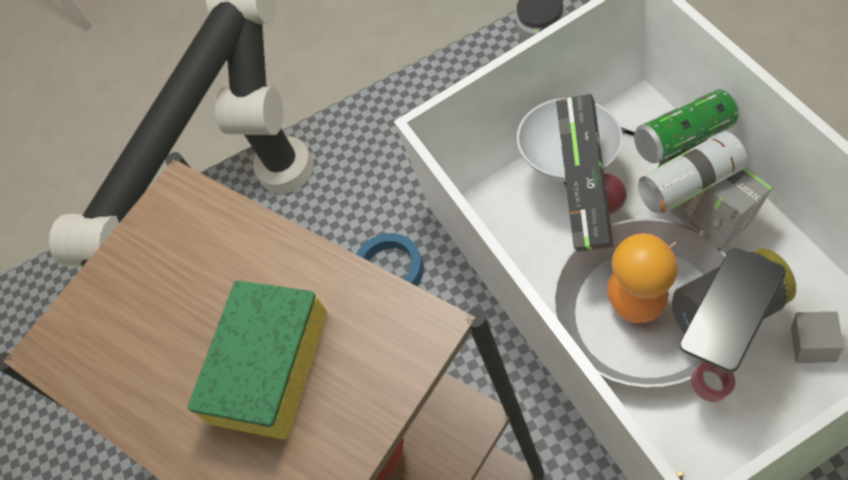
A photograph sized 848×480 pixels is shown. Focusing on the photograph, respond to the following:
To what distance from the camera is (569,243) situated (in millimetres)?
1270

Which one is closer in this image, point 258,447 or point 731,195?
point 258,447

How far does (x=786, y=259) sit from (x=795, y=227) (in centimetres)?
5.1

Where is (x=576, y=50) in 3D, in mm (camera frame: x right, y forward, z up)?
(211, 1237, 262)

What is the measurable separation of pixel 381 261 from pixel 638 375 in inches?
16.03

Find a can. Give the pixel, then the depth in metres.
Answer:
[686,126], 1.118 metres

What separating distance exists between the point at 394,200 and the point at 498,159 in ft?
0.565

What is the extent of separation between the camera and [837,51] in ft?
6.950

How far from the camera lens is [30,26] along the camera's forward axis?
9.181ft

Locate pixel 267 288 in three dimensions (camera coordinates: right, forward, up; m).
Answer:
(-0.127, 0.727, -0.039)

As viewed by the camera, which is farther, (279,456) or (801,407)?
(801,407)

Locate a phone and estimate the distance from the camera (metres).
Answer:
[732,309], 1.012 metres

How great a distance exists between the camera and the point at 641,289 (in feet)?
3.502

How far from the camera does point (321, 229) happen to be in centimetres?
137.7

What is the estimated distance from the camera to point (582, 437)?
113.6 cm

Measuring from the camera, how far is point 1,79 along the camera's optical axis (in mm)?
2707

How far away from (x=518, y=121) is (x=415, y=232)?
22.4 cm

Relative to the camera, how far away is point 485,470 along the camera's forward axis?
3.707ft
